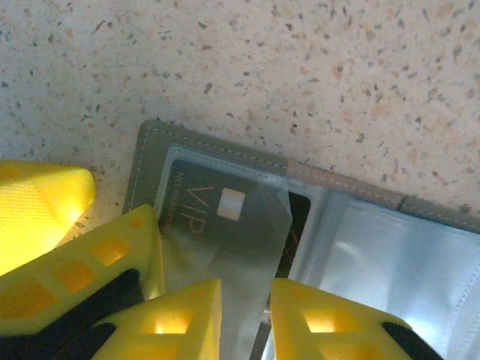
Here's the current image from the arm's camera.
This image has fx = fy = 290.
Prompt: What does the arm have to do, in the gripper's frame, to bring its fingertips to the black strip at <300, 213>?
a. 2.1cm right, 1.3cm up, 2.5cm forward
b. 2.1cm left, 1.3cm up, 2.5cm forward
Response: a

